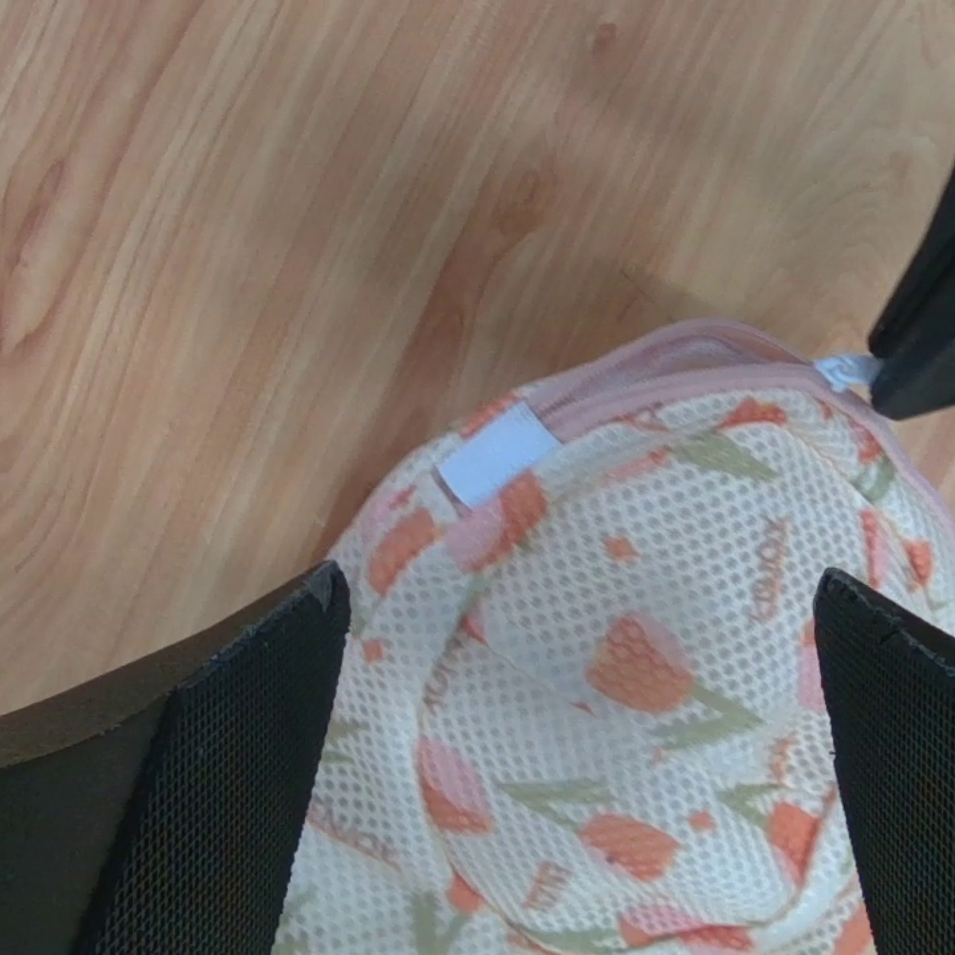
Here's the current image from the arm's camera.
Side offset from my fingertips to the laundry bag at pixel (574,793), in cm?
Answer: Left by 0.1cm
